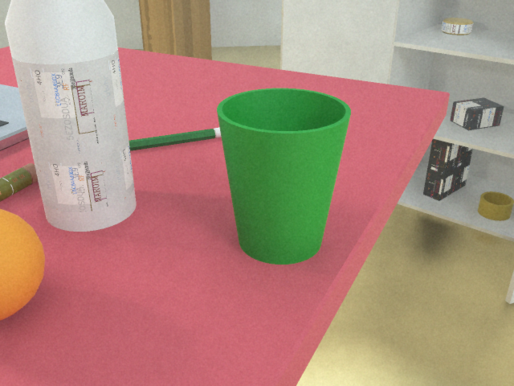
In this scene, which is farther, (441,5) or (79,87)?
(441,5)

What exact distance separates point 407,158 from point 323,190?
18.7cm

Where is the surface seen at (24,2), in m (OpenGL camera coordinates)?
(-0.130, 0.106, -0.300)

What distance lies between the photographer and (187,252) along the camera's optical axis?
34.0 cm

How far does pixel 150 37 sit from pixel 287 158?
2.11 metres

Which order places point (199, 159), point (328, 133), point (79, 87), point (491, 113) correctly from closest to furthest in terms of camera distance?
point (328, 133), point (79, 87), point (199, 159), point (491, 113)

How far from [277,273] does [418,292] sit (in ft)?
3.47

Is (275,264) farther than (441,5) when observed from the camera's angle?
No

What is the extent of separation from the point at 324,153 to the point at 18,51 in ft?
0.61

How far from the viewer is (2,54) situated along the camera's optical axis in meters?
0.78

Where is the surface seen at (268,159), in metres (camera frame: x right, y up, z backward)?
(0.006, 0.018, -0.286)

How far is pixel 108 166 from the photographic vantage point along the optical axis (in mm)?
349

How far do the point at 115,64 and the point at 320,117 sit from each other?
13.2 centimetres

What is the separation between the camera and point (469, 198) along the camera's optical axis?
1.68 metres

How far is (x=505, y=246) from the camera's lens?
4.804 feet

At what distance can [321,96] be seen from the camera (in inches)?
13.07

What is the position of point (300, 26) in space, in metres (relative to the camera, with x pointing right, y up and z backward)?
(0.113, 0.430, -1.388)

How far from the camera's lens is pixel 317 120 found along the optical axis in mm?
338

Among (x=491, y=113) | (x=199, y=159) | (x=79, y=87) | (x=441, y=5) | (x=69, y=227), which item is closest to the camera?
(x=79, y=87)

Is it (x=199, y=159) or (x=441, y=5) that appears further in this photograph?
(x=441, y=5)

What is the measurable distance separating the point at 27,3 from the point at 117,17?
3.26 meters

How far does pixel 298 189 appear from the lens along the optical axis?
0.30m

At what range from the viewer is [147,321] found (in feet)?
0.93
